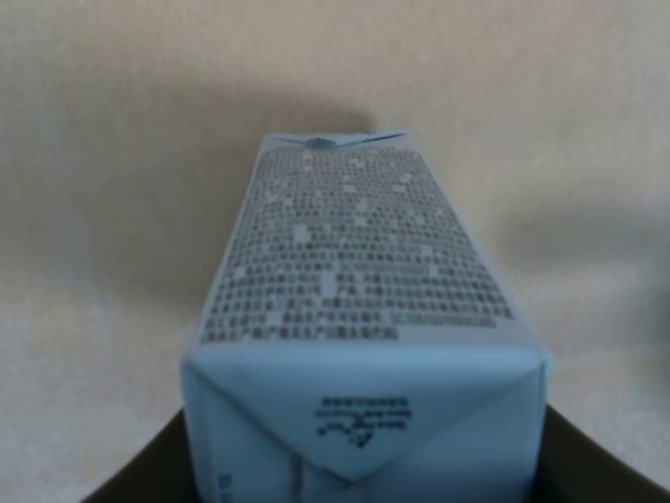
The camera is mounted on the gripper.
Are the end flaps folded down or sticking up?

The flaps on the near end are folded down flat.

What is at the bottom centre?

It is a pale blue carton with rows of small printed text on one side.

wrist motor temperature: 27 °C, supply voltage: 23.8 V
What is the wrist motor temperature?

The wrist motor temperature is 27 °C.

Work out how far the spot at pixel (105, 473) is from the camera's viewpoint. In cm, please.

20.9

What is the depth value of the carton at (361, 304) in cm?

7.3

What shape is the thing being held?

It is a rectangular box shape.

what depth is the spot at pixel (306, 321) at
In cm, please.

7.0

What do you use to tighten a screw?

A screwdriver

What depth would a depth sensor at the camera report for the spot at pixel (152, 50) in cm?

16.8

